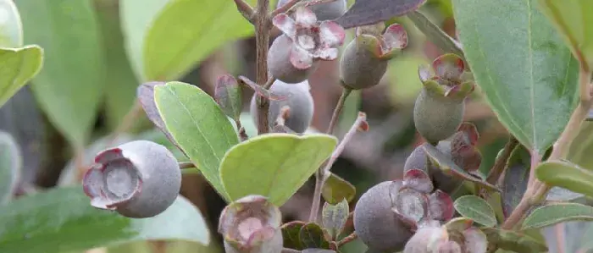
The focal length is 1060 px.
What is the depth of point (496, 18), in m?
0.161
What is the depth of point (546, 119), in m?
0.164
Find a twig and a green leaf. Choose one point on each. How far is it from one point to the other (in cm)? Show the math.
Twig: at (330, 162), depth ≈ 16.8 cm
Green leaf: at (274, 164), depth ≈ 14.2 cm
Offset in the image plane ≈ 0.9 cm
Depth offset = 16.8 - 14.2 = 2.6 cm
Distance = sqrt(offset in the image plane^2 + depth offset^2) = sqrt(0.9^2 + 2.6^2) = 2.8 cm
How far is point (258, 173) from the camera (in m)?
0.144
